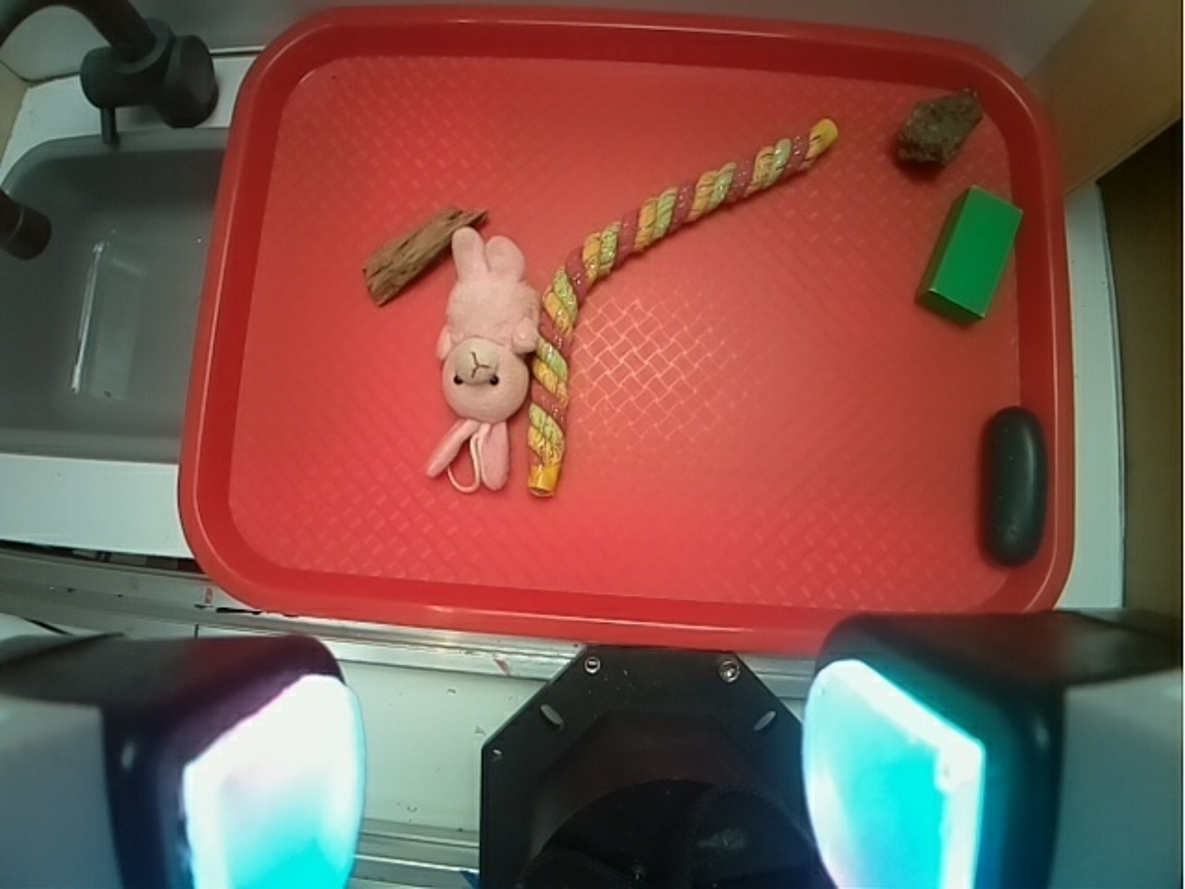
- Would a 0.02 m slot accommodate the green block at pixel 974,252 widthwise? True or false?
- false
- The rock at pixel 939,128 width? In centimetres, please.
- 2.9 cm, roughly.
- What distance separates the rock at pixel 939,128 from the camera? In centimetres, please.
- It's 27.6 cm away.
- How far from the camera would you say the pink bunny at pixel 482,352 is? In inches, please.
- Its depth is about 10.1 in.
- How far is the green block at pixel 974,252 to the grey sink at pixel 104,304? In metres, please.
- About 0.433 m apart.
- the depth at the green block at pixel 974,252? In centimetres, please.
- The camera is 27.7 cm from the green block at pixel 974,252.
